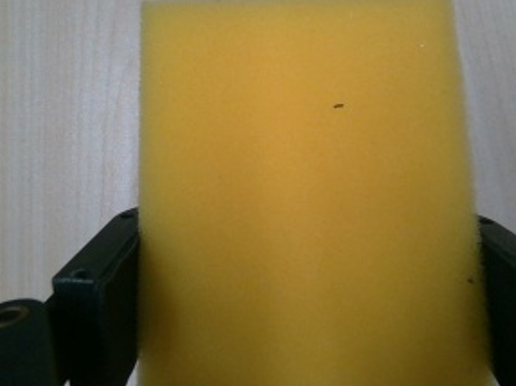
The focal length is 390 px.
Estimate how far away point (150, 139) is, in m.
0.079
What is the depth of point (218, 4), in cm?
8.0
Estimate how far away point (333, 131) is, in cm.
7.7
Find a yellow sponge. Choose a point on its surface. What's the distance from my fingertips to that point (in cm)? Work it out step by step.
Where the fingertips would meet: at (290, 221), depth ≈ 11.2 cm
Yellow sponge: at (311, 293), depth ≈ 7.5 cm
Ahead = object depth − fingertip depth = 7.5 − 11.2 = -3.7 cm
Right of the fingertips ≈ 0.1 cm
Down from the fingertips ≈ 1.2 cm
Distance = √(ahead² + right² + down²) = √((-3.7)² + 0.1² + 1.2²) = 3.9 cm
